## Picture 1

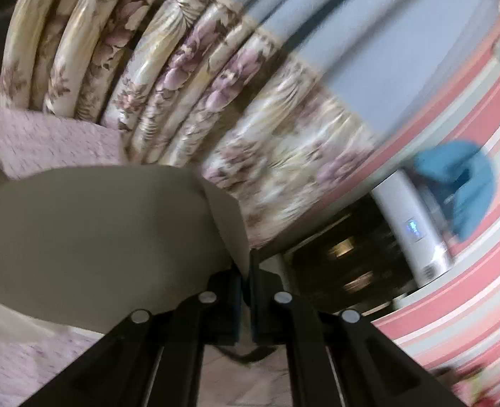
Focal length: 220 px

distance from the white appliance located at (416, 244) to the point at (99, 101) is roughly 791mm
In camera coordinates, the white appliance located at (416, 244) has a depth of 486mm.
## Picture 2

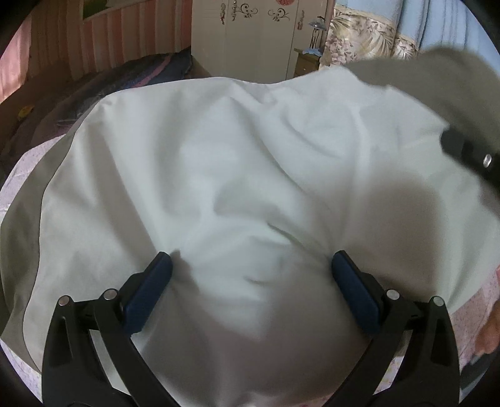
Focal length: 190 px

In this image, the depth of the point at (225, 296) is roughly 96mm.
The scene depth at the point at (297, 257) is 110mm.
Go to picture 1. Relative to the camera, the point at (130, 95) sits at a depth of 245mm.
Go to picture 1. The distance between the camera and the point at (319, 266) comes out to 675mm.
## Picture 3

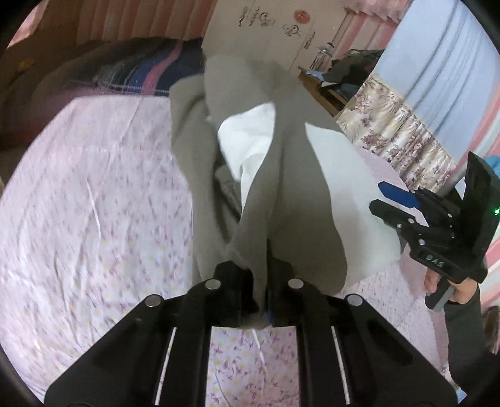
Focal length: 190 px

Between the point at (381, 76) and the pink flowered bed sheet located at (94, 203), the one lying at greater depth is the point at (381, 76).
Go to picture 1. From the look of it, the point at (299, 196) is 445mm from the camera.
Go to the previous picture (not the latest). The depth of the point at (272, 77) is 2018mm.
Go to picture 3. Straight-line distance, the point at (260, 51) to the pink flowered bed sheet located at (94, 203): 2493mm.
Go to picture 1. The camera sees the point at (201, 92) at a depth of 283mm.
